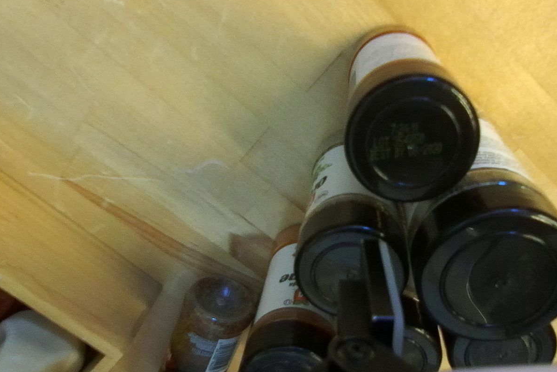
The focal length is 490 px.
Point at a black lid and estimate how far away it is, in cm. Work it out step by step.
Pixel: (531, 349)
Edge pixels: (449, 355), (556, 343)
Span in pixels = sqrt((556 - 449)^2 + (355 - 343)^2) = 108 px
Physical span ≈ 4.4 cm
Depth = focal length * physical span / span in pixels = 490 * 4.4 / 108 = 20.0 cm
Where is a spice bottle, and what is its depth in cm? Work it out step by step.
Pixel: (219, 301)
Edge pixels: (170, 340), (227, 367)
Span in pixels = sqrt((227 - 170)^2 + (367 - 340)^2) = 63 px
Physical span ≈ 3.9 cm
Depth = focal length * physical span / span in pixels = 490 * 3.9 / 63 = 30.3 cm
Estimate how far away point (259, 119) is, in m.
0.27
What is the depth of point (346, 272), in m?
0.19
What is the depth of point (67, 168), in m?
0.29
